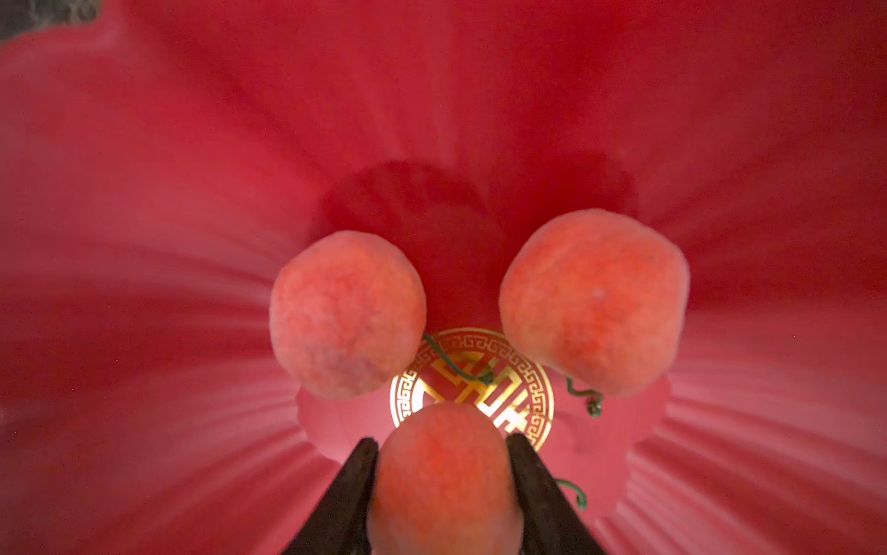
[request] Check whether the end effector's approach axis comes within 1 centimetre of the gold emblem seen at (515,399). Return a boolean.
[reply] False
